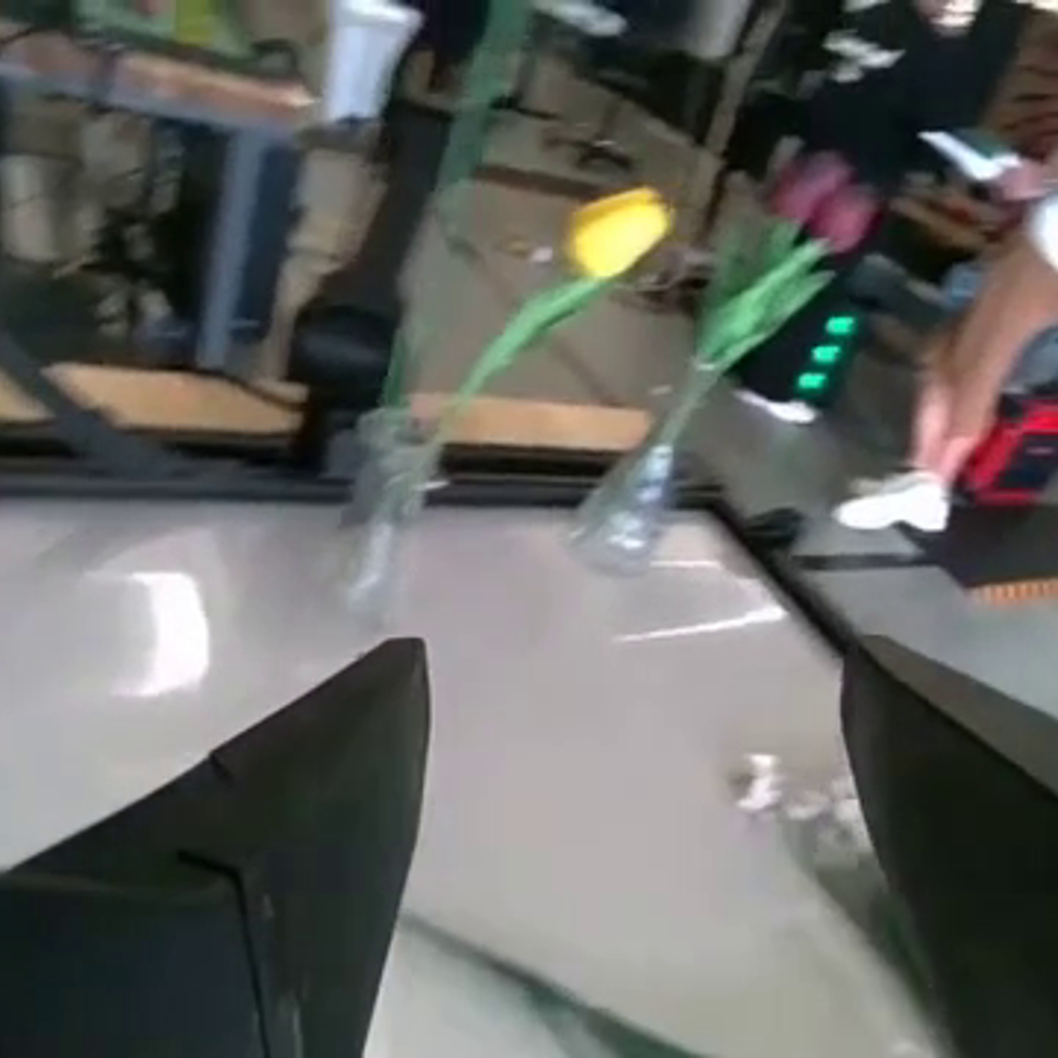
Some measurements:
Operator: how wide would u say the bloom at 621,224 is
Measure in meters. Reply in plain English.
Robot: A gripper closing on the bloom at 621,224 needs an opening of about 0.032 meters.
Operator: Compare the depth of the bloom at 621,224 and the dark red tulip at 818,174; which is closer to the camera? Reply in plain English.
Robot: Depth-wise, of the bloom at 621,224 and the dark red tulip at 818,174, the nearer is the bloom.
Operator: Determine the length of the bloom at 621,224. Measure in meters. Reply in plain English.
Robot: The estimate for the length of the bloom at 621,224 is 0.048 meters.
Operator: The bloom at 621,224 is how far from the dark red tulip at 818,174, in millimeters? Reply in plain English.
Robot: From the dark red tulip at 818,174 to the bloom at 621,224 it is 255 millimeters.
